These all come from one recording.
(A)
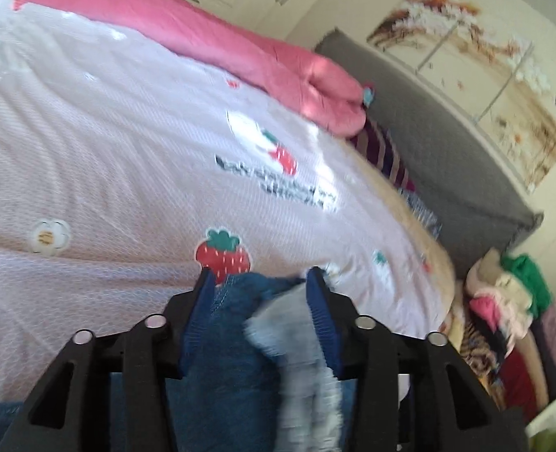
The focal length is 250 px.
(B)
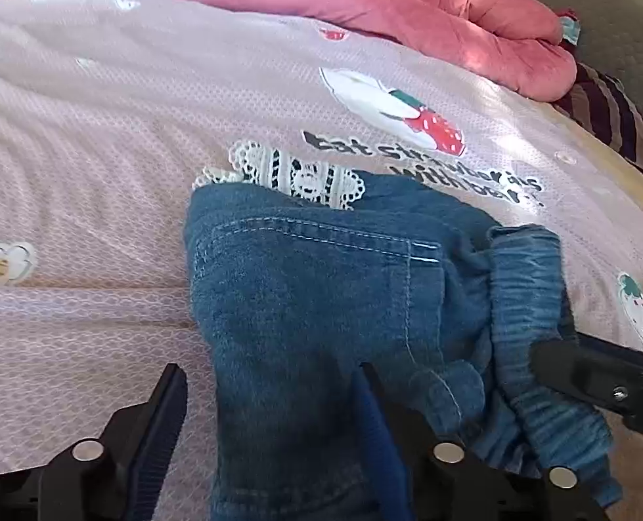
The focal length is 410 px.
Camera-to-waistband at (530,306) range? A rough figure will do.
Roughly 14 cm.

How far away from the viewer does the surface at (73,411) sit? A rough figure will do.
Roughly 12 cm.

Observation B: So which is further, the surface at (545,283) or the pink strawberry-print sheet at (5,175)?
The pink strawberry-print sheet at (5,175).

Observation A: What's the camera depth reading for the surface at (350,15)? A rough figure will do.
Roughly 178 cm.

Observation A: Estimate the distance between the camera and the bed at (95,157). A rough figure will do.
Roughly 18 cm.

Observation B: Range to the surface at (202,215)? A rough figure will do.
Roughly 15 cm.

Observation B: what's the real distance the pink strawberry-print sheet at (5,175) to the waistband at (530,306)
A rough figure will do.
Roughly 28 cm.

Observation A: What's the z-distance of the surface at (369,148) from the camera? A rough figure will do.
Roughly 113 cm.

